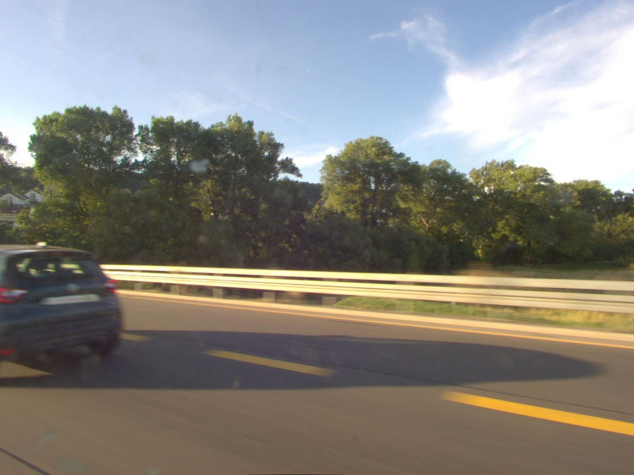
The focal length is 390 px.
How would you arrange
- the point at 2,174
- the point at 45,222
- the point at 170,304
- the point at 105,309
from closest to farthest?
the point at 105,309 < the point at 170,304 < the point at 2,174 < the point at 45,222

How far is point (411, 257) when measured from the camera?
7775cm

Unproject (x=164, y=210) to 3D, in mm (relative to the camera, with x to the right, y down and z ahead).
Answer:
(-23575, -4003, 58573)

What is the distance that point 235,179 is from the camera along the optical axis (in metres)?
65.7

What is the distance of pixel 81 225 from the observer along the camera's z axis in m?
59.2

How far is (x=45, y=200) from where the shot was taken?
65071 mm

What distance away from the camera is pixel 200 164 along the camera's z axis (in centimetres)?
6326

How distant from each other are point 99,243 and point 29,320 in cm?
5640

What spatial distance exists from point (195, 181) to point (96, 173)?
16571 millimetres

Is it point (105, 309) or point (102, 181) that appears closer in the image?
point (105, 309)

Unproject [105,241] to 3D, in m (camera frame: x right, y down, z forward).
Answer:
(-30.62, 0.59, 54.45)

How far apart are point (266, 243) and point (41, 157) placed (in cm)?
4032

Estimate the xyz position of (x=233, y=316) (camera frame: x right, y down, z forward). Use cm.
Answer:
(-192, 175, 878)

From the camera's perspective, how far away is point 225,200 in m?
76.9

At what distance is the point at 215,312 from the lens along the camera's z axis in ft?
31.4

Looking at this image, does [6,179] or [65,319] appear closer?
[65,319]

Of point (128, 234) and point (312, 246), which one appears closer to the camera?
point (128, 234)

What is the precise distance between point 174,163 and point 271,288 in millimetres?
61888

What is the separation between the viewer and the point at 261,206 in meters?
70.3

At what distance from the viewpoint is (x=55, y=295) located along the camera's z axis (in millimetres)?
4074

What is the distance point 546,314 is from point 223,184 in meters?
62.1

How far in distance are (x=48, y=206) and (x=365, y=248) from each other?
53.5 metres

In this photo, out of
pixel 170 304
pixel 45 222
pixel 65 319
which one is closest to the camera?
pixel 65 319
